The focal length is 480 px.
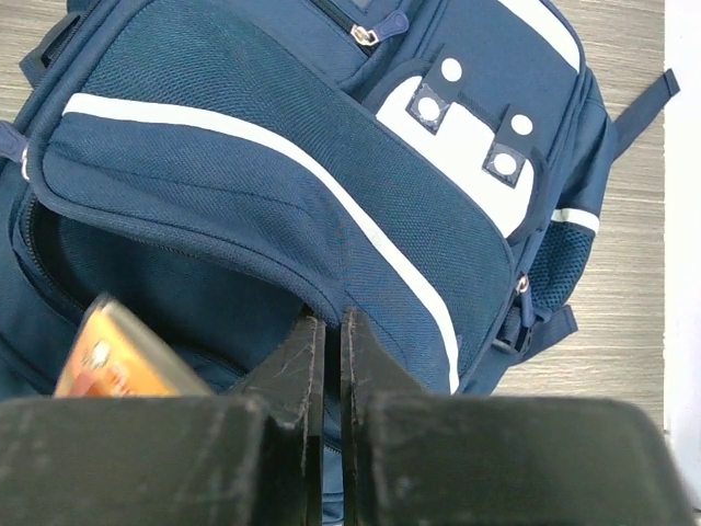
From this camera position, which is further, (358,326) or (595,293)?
(595,293)

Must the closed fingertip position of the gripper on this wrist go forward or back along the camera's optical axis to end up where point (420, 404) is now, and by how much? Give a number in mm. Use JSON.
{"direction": "back", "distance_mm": 115}

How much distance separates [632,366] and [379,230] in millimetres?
368

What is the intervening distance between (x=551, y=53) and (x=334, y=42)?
0.522 feet

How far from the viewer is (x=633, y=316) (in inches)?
17.20

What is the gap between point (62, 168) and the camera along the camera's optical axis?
5.14 inches

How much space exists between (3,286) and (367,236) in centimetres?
14.3

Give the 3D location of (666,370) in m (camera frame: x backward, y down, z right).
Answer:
(-0.442, 0.101, 0.295)

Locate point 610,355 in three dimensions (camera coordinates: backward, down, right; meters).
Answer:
(-0.429, 0.084, 0.236)

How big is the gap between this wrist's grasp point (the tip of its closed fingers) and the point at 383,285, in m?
0.03

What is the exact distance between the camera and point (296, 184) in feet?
0.50

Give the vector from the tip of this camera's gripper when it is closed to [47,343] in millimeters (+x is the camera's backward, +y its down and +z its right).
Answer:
(-37, 15, -116)

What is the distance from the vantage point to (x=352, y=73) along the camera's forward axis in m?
0.28

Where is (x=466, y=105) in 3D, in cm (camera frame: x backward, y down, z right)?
(-29.4, -9.7, 7.1)

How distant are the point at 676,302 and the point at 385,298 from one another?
0.40 m

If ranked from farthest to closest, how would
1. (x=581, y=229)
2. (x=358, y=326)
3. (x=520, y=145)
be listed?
(x=581, y=229)
(x=520, y=145)
(x=358, y=326)

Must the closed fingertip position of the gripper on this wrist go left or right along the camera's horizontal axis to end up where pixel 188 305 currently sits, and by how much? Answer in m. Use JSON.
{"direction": "left", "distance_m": 0.063}

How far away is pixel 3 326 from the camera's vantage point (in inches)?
7.22

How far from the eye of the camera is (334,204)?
17.0 centimetres

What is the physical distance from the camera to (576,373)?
42.1 centimetres

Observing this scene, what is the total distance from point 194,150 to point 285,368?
0.08 m

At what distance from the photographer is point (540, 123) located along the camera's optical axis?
12.45 inches

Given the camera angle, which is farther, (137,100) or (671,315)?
(671,315)

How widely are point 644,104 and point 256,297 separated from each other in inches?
17.33

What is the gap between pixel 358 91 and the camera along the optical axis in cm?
27.8

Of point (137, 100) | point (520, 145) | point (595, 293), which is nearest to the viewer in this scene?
point (137, 100)
